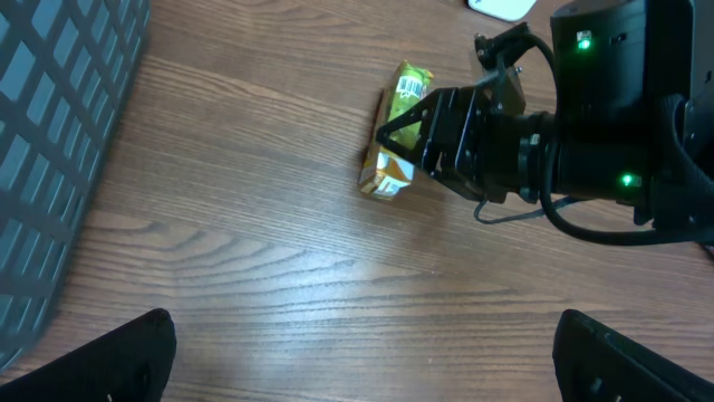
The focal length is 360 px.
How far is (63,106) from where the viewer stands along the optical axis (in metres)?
0.213

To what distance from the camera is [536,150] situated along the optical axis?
240 mm

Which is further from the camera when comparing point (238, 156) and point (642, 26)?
point (238, 156)

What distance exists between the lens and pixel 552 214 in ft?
0.780

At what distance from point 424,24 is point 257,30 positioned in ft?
0.698

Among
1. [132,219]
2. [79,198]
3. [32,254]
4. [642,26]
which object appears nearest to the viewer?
[642,26]

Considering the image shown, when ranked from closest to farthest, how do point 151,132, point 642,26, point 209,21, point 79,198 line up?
point 642,26, point 79,198, point 151,132, point 209,21

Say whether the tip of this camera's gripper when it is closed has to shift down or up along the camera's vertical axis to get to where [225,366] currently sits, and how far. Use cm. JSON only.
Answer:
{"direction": "down", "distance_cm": 10.1}

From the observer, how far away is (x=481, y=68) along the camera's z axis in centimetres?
32.3

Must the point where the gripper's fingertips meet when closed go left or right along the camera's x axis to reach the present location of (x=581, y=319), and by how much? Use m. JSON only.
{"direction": "right", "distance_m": 0.052}

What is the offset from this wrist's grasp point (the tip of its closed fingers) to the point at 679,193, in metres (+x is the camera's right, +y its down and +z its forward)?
(0.160, -0.038, 0.082)

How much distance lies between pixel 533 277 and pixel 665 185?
23.9cm

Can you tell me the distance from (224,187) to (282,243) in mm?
75

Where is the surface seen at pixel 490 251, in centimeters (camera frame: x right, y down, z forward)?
(14.4, 5.5, 39.4)

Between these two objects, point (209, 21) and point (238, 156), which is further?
point (209, 21)

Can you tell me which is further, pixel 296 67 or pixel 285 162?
pixel 296 67

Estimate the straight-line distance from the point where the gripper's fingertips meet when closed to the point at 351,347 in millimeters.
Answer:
251

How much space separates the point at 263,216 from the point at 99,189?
0.138m

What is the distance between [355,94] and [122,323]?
0.308 m

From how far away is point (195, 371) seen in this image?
0.288 m

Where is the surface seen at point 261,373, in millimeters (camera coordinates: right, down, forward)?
(-81, 143, 300)

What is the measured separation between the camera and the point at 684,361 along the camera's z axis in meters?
0.423

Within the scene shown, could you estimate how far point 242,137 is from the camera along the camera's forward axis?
35.4cm

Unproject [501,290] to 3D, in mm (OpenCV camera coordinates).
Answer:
(152, 95, 384)

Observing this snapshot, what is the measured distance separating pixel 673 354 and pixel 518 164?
1.226 ft

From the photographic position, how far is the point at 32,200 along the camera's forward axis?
0.677 ft

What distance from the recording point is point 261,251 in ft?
1.077
